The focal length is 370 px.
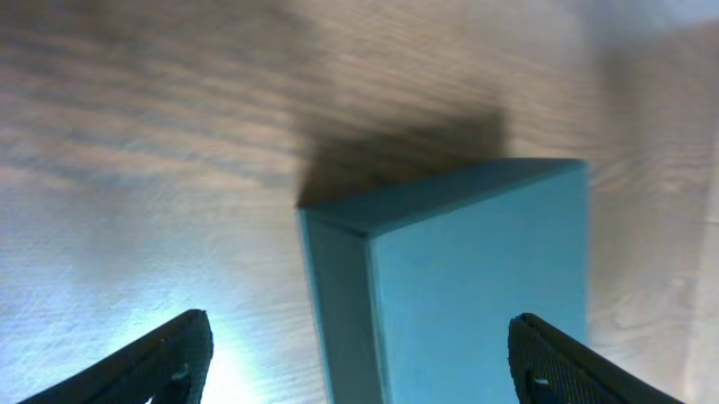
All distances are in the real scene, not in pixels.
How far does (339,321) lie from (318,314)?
0.115 feet

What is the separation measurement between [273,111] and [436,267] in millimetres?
133

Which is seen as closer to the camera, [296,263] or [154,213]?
[154,213]

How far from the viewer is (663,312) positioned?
65.9 centimetres

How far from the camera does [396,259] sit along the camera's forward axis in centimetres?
18.0

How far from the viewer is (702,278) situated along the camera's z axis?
29.96 inches

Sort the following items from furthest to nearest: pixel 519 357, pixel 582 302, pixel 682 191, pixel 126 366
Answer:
1. pixel 682 191
2. pixel 582 302
3. pixel 519 357
4. pixel 126 366

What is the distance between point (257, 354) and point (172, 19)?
0.20 m

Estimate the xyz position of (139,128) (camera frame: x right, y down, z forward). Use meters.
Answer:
(-0.113, -0.038, 0.184)

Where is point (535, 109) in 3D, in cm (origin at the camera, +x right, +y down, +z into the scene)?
(17.7, -9.5, 37.2)

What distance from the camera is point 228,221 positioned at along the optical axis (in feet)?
0.70

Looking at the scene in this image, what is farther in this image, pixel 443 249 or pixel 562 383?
pixel 443 249

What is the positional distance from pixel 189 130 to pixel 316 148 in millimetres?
77

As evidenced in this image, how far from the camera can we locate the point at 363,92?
256 millimetres

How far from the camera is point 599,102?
0.44 metres

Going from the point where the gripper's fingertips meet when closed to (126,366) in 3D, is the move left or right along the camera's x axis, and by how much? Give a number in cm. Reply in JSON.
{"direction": "left", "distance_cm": 4.0}

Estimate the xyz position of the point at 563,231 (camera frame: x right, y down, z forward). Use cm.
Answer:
(14.8, 2.2, 26.8)

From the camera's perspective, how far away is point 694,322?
77.0 cm

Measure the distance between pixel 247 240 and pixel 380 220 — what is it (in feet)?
0.29

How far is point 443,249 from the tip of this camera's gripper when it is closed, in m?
0.11

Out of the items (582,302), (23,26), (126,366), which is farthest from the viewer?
(582,302)

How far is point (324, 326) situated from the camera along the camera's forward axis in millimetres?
246

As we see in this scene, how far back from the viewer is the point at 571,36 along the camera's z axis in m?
0.39

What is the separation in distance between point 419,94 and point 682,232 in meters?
0.69

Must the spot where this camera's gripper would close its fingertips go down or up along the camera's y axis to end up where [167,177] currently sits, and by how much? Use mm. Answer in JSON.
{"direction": "up", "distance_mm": 47}

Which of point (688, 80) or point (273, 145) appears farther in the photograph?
point (688, 80)

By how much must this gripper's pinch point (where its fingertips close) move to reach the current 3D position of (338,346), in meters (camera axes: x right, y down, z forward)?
(-0.014, 0.057, 0.136)
